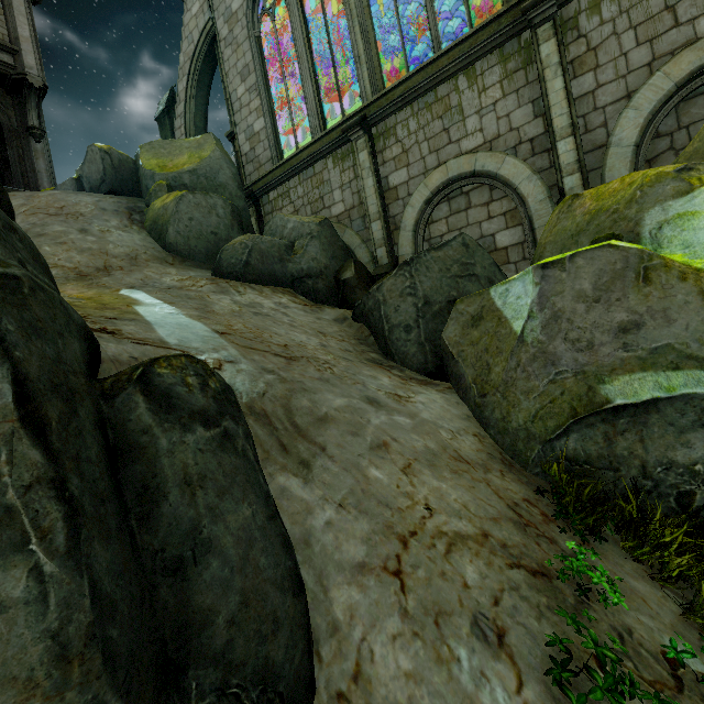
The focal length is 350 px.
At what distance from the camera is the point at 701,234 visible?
3842 millimetres

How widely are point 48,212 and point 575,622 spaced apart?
1297 centimetres

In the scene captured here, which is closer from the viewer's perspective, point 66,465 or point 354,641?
point 66,465

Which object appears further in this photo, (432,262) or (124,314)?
(432,262)

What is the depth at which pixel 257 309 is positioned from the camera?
6.85m

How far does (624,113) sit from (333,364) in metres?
7.87

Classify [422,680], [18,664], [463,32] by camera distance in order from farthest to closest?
[463,32] → [422,680] → [18,664]

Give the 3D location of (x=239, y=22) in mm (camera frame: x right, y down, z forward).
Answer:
(-4342, -12686, 13555)

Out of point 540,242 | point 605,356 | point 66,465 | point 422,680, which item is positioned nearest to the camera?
point 66,465

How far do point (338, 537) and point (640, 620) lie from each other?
7.27ft

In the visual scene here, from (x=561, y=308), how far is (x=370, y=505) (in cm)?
317

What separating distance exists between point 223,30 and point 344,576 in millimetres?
19230

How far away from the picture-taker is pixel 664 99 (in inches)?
267

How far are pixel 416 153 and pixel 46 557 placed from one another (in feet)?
36.3

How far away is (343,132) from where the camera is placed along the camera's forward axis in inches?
408

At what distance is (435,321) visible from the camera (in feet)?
21.4

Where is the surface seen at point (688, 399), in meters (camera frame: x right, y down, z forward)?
(3.15, 0.45, 3.30)

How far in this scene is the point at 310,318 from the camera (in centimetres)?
746

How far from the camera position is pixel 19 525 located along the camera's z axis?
100cm

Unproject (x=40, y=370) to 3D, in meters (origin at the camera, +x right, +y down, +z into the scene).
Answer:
(-1.07, 0.06, 1.21)

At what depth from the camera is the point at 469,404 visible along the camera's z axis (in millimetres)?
4887

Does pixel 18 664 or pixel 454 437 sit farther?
pixel 454 437

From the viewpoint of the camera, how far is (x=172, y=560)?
1.49 meters
